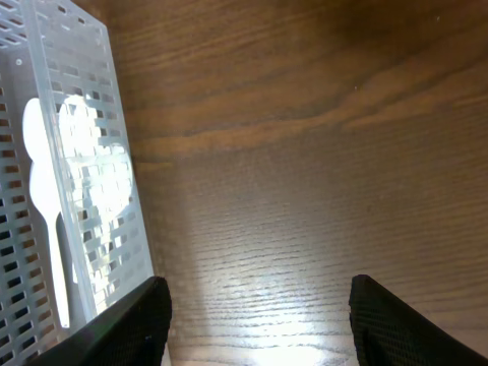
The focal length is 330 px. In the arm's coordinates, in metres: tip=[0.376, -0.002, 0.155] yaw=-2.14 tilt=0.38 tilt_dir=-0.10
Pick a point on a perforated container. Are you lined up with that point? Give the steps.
Perforated container: pixel (11, 54)
Where the gripper would land: (293, 207)
Gap right in the image ≈ -0.247 m
Gap up in the image ≈ 0.128 m
Image right, in the arm's axes = (cos(yaw), sin(yaw)) = (cos(-2.14), sin(-2.14)) = (-0.539, -0.842)
Image up, in the arm's axes = (-sin(yaw), cos(yaw)) = (0.842, -0.539)
Move = gap right × image right + gap up × image up = -0.247 × (-0.539, -0.842) + 0.128 × (0.842, -0.539) = (0.241, 0.139) m
New position = tip + move = (0.376, -0.002) + (0.241, 0.139) = (0.617, 0.137) m
Distance to move = √(0.241² + 0.139²) = 0.278 m
Lined up (within 0.02 m)? 0.278 ≥ 0.02, so no
